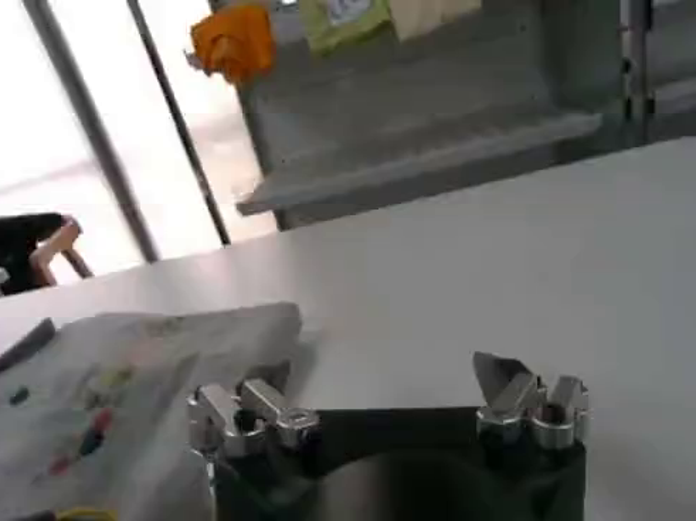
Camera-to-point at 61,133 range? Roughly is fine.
Estimated at 1.9m.
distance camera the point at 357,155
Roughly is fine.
About 1.4m from the camera.
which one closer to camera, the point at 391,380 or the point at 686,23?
The point at 391,380, I think.
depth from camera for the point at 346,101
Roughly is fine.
Around 1.5m.
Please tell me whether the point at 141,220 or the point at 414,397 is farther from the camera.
The point at 141,220 lies farther out.
